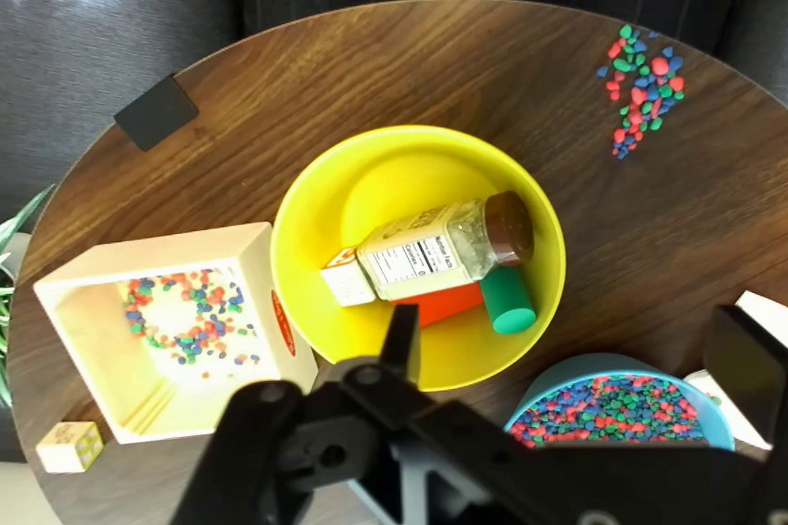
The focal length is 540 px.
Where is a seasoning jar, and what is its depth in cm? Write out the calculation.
Position in the image: (433, 250)
Endpoints: (364, 268), (531, 224)
Size in the image = √((531 − 364)² + (268 − 224)²) = 173 px
Actual size ≈ 11.0 cm
Distance = focal length × actual size ÷ size in the image = 540 × 11.0 ÷ 173 = 34.3 cm
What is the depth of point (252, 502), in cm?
8.0
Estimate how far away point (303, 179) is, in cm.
29.8
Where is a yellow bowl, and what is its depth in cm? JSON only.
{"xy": [401, 170], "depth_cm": 35.5}
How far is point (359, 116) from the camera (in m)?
0.347
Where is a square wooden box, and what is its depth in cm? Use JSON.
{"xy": [161, 396], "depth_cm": 40.9}
